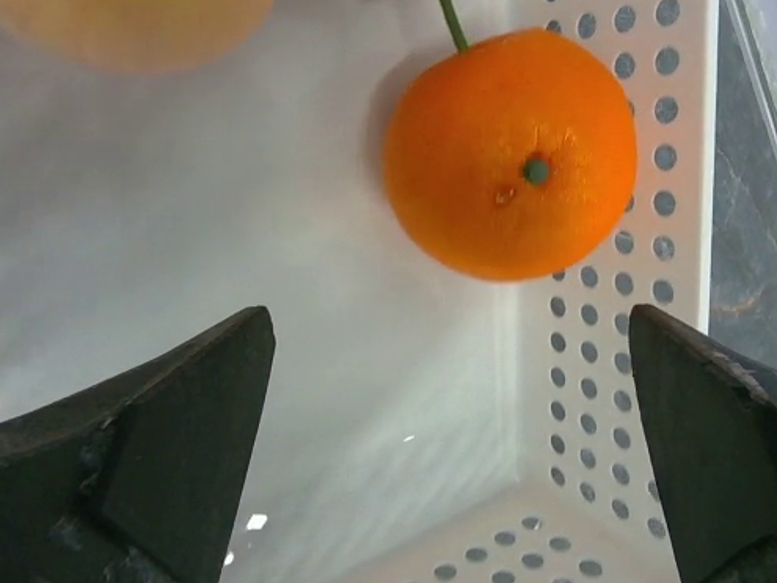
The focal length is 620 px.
> how far do I still have to push forward to be even with the orange toy fruit at (512,139)
Round it. Don't use digits.
Four centimetres.
> Is the orange toy fruit at (512,139) positioned to the left or right of the gripper in this frame?
Right.
> What's the distance to the white perforated basket at (452,467) from the camera position? Round it. Don't use digits.
Twenty-five centimetres.
